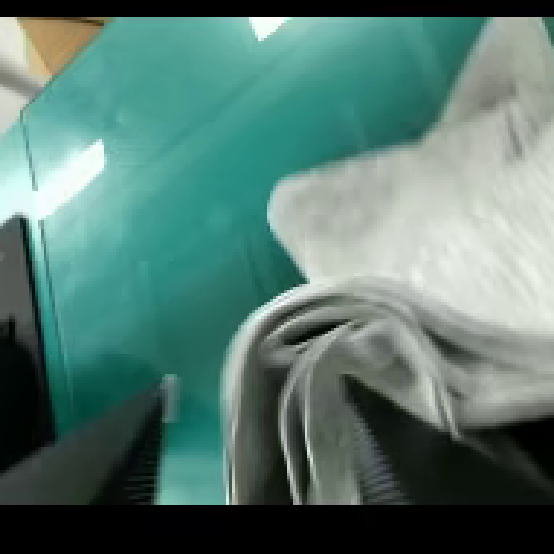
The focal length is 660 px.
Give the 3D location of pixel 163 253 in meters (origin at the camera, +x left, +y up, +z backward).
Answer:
(0.070, 0.015, -0.410)

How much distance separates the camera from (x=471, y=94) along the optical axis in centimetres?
30.5

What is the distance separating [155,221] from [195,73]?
0.098 metres

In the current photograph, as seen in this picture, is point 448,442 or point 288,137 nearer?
point 448,442

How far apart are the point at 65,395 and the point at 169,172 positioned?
0.166 m

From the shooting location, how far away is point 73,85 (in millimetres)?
508

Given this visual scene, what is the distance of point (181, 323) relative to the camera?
0.389m

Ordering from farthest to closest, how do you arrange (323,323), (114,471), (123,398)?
1. (123,398)
2. (323,323)
3. (114,471)

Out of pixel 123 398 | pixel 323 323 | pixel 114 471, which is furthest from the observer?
pixel 123 398

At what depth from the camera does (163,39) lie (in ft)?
1.488

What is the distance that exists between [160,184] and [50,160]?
5.26 inches

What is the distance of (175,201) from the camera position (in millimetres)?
413

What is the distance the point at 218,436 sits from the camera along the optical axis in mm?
355

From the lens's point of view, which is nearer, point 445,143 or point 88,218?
point 445,143

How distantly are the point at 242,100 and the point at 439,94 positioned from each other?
4.86 inches

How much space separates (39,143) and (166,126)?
148 mm

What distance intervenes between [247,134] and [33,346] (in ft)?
0.727

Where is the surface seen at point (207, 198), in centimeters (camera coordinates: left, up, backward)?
(4.2, 4.7, -39.7)

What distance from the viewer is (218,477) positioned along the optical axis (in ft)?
1.148

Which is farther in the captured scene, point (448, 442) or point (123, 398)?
point (123, 398)

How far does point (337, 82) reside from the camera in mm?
358

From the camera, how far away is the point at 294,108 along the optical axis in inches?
14.64

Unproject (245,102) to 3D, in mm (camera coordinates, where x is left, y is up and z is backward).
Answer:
(19, 103, -395)
